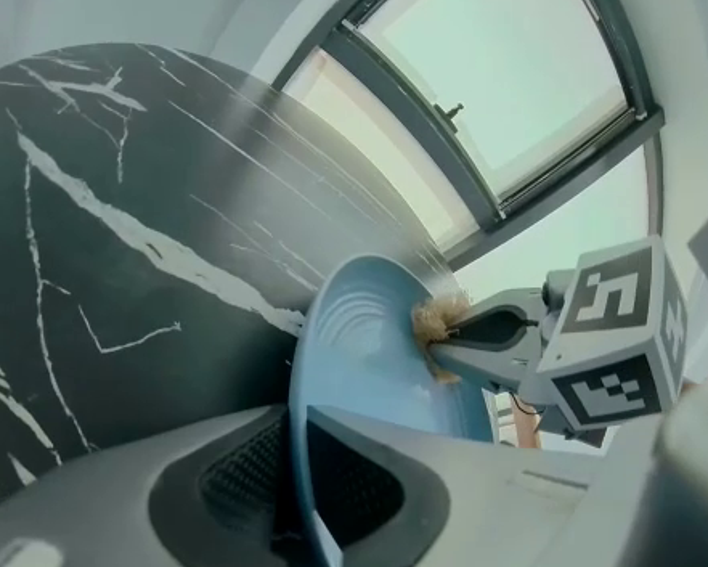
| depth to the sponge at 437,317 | 23 cm |
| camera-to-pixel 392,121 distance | 73 cm |
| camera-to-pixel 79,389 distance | 4 cm |
